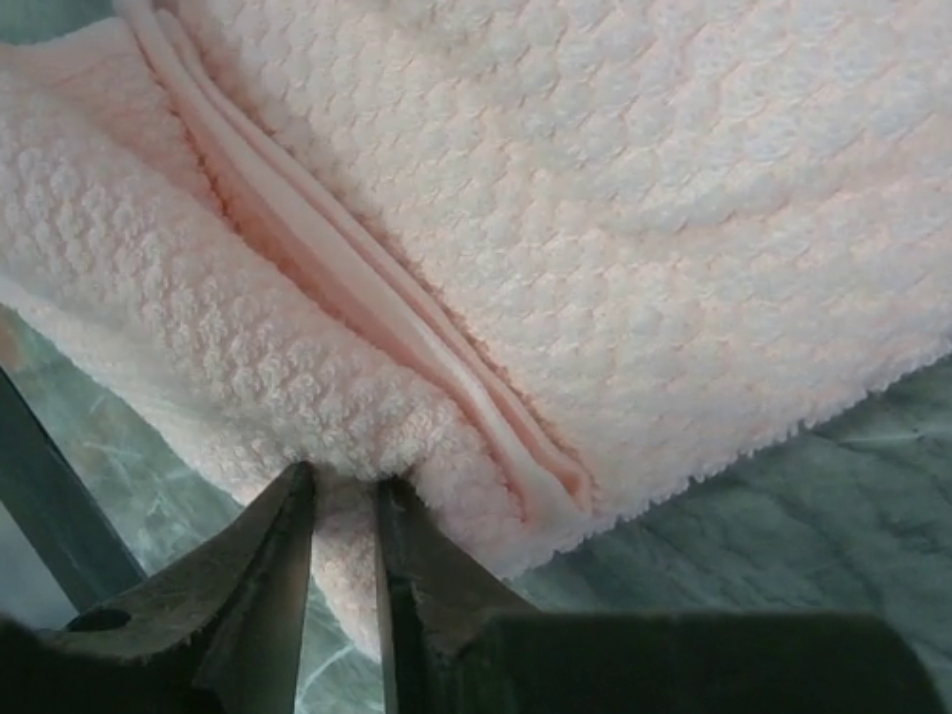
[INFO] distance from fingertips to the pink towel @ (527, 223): 6.7cm.
